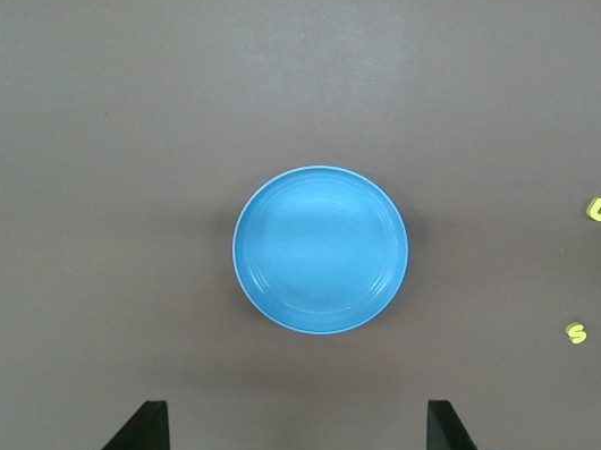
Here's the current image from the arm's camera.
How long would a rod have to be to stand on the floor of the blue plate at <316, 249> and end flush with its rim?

19 mm

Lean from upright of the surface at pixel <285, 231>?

89 deg

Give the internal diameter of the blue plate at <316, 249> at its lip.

185 mm

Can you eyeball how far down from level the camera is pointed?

77 deg

